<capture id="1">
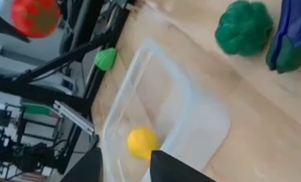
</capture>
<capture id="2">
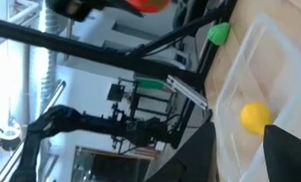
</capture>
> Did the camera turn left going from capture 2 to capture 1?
No.
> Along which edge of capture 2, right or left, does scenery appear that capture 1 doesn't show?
Left.
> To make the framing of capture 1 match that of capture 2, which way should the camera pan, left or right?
Left.
